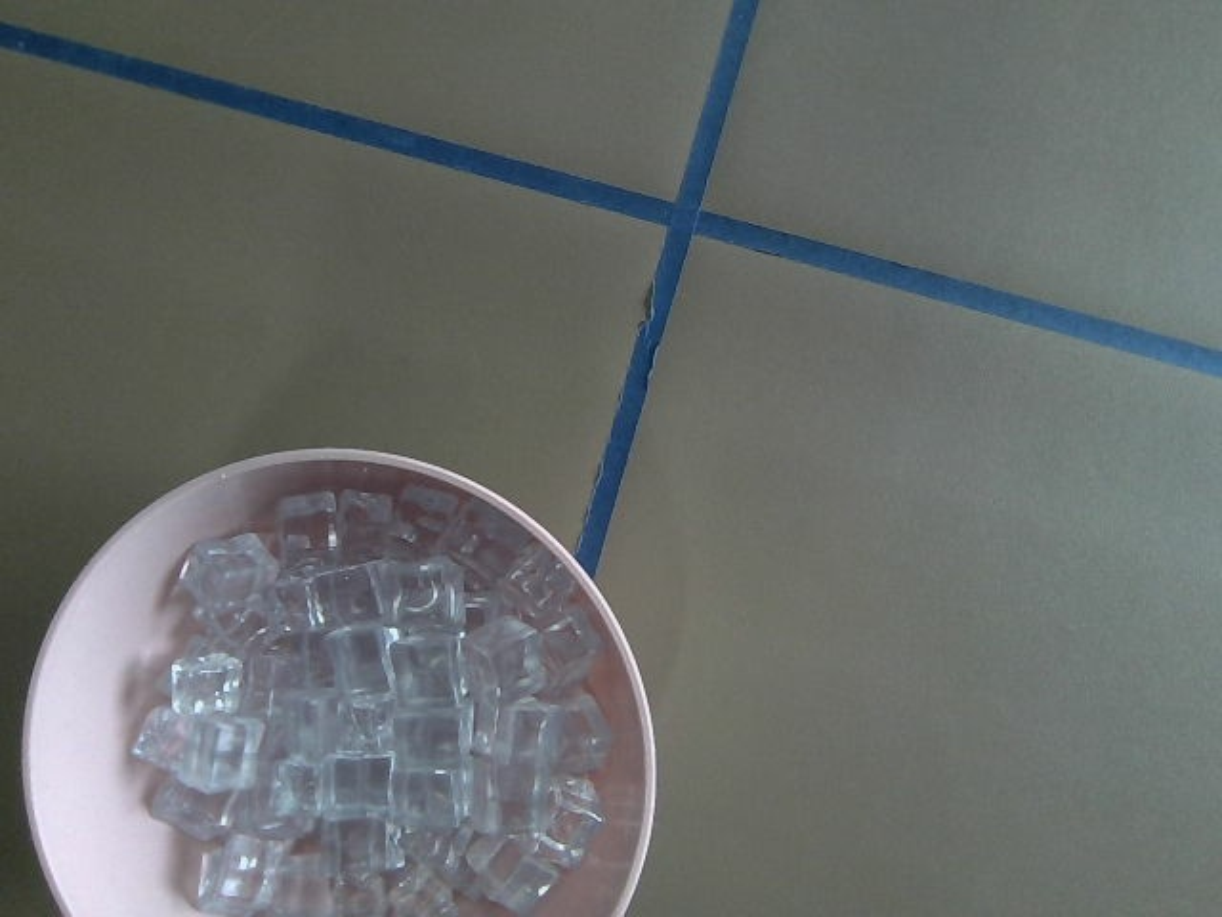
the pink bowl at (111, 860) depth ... 302 millimeters
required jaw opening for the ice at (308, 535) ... 21 millimeters
